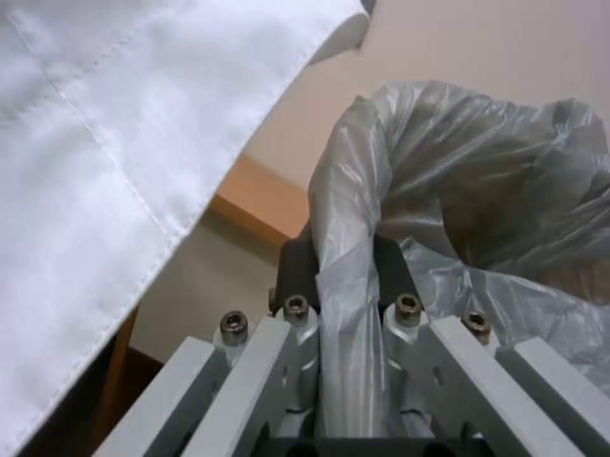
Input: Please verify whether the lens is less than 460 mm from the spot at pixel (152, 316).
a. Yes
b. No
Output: a
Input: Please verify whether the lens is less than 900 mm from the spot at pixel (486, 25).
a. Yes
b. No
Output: a
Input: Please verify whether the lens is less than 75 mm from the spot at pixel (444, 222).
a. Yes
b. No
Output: b
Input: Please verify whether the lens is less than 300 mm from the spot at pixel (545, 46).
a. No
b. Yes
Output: a
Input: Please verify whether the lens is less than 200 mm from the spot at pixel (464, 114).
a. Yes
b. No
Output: a
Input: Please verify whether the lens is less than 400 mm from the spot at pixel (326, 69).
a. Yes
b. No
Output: b
